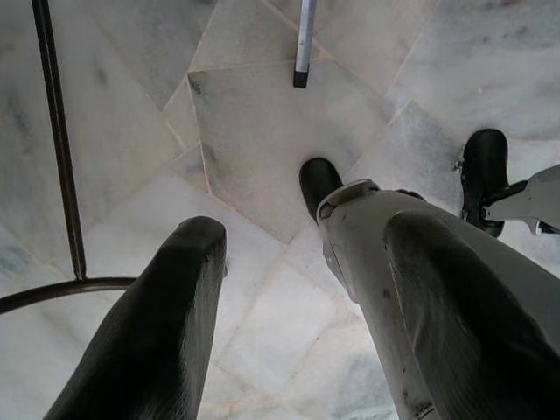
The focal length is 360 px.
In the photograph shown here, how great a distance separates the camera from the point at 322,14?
1.902ft

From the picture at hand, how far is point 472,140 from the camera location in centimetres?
61.2

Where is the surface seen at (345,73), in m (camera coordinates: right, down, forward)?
(0.103, -0.234, 0.598)

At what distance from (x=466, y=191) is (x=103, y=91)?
2.134ft

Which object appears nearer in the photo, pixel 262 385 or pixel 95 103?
pixel 95 103

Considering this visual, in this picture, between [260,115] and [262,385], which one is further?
[262,385]

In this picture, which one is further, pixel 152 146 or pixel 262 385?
pixel 262 385

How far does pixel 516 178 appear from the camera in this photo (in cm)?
62.9

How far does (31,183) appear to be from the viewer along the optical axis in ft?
2.10

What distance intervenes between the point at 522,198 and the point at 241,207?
430 millimetres

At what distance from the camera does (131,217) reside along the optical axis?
0.65 metres

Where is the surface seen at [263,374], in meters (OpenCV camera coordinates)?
(-0.040, 0.322, 0.709)

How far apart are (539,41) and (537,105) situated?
4.02 inches

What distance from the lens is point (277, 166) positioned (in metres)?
0.63

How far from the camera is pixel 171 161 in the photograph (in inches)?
24.69

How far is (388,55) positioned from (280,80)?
0.603 feet

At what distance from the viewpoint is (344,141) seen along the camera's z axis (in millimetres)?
619

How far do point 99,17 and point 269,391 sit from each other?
2.463 feet

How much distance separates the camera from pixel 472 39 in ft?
1.92

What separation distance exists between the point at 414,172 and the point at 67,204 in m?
0.56

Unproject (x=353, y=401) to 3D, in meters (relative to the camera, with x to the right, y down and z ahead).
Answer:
(0.141, 0.382, 0.720)
